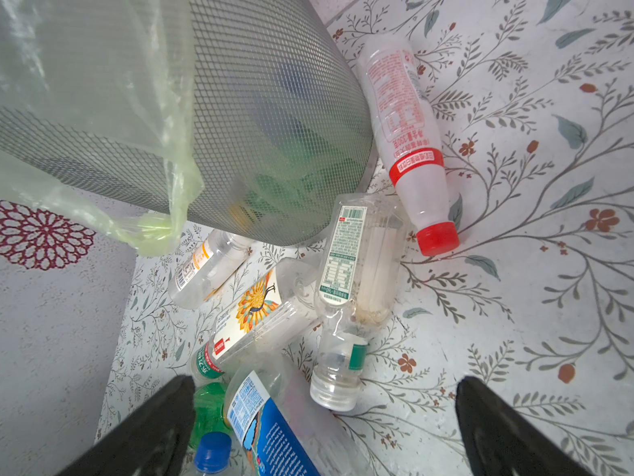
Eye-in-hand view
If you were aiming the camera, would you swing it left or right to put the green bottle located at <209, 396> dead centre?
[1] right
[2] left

2

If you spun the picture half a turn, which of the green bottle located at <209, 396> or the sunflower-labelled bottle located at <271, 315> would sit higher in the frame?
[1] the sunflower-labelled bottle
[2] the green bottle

2

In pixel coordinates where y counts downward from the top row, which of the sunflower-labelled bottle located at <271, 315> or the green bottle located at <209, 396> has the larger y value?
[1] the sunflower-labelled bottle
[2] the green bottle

2

